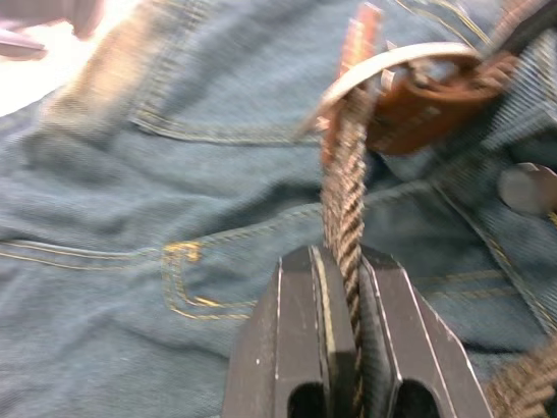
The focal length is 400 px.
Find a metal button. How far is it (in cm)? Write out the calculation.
Pixel: (530, 187)
Endpoints: (533, 163), (533, 215)
Size in pixels = 215 - 163 = 52 px
True size ~ 1.5 cm
Depth = focal length * true size / size in pixels = 400 * 1.5 / 52 = 11.5 cm
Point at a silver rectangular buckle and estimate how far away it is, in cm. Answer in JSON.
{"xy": [397, 66], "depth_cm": 8.9}
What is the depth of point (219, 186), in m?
0.20
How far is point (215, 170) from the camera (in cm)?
20.4
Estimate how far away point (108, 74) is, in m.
0.23
